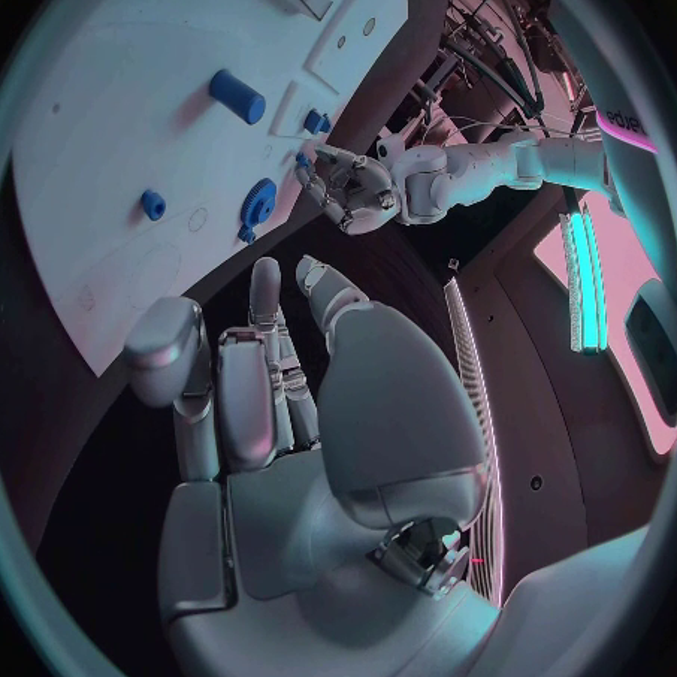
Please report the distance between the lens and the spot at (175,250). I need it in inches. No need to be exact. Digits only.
6
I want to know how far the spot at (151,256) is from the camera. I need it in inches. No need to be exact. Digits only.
5
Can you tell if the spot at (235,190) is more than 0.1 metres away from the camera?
Yep
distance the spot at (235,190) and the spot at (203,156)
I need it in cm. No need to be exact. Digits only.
7
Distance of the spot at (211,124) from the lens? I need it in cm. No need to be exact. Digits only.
10
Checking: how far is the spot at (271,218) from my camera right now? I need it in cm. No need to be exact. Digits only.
33
